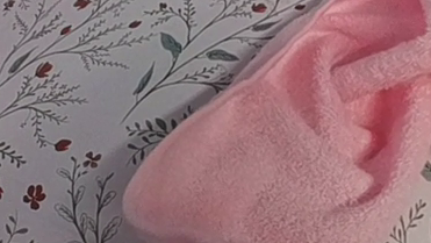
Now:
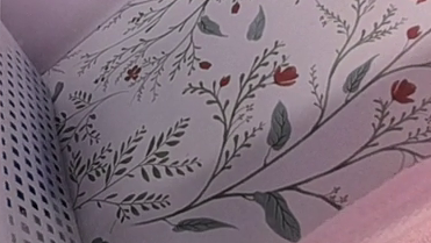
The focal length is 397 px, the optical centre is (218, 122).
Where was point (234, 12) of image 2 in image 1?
out of view
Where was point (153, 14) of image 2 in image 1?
out of view
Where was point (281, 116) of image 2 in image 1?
out of view
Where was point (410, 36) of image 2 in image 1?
[62, 33]
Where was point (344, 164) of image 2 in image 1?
out of view
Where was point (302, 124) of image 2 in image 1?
out of view
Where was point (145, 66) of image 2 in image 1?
out of view
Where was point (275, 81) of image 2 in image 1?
out of view
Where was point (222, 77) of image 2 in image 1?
out of view
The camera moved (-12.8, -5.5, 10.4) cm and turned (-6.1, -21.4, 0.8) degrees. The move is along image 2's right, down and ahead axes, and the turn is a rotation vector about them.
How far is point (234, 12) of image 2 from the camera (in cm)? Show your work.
Match in image 1: out of view, so can't triangulate
Depth ≈ 29.0 cm
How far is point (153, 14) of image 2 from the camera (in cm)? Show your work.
Match in image 1: out of view, so can't triangulate
Depth ≈ 33.1 cm
